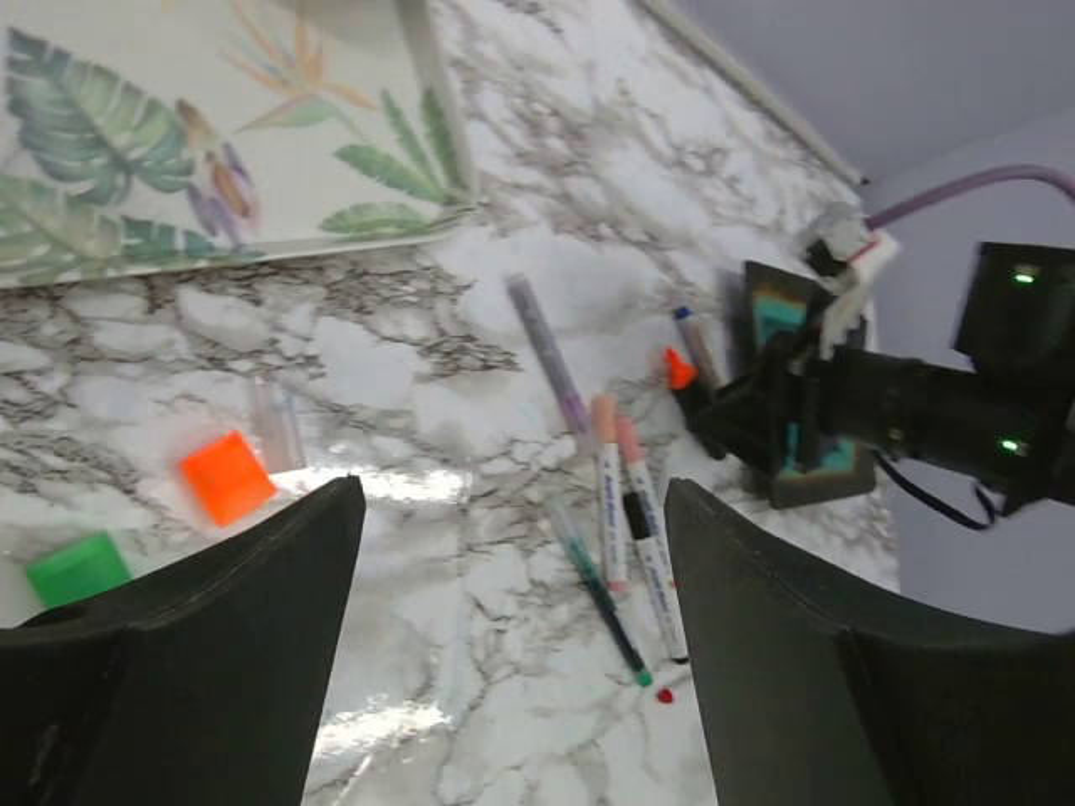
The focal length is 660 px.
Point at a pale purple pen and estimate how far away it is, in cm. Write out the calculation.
Pixel: (548, 346)
Opposite edges: (512, 276), (592, 448)
Span in the image = sqrt((592 - 512)^2 + (448 - 276)^2) = 190 px
Real span ≈ 11.9 cm
Distance from the camera = focal length * real span / span in the image = 660 * 11.9 / 190 = 41.3 cm
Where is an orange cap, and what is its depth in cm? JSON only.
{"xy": [224, 476], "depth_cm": 26.0}
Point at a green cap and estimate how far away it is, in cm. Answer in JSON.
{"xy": [76, 570], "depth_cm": 22.0}
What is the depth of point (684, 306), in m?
0.50
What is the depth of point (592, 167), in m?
0.46
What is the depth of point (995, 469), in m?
0.33
